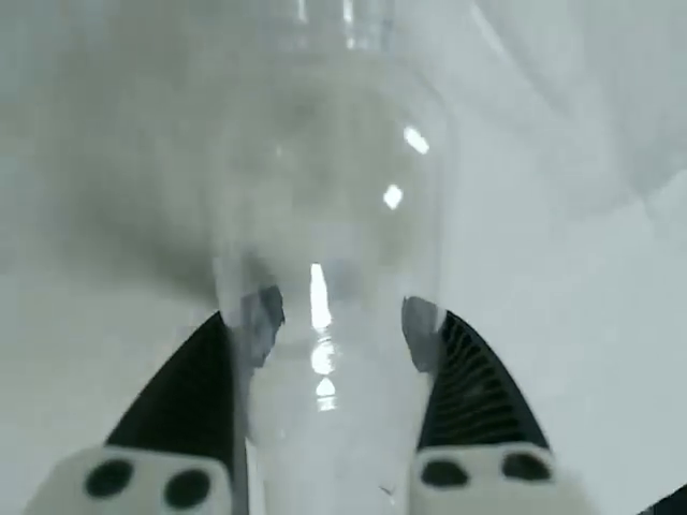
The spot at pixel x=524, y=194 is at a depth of 14.4 cm.
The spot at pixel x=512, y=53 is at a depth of 12.2 cm.
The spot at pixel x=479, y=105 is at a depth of 12.7 cm.
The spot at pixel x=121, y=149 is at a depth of 11.1 cm.
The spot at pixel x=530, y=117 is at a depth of 13.2 cm.
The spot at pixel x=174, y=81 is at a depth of 10.6 cm.
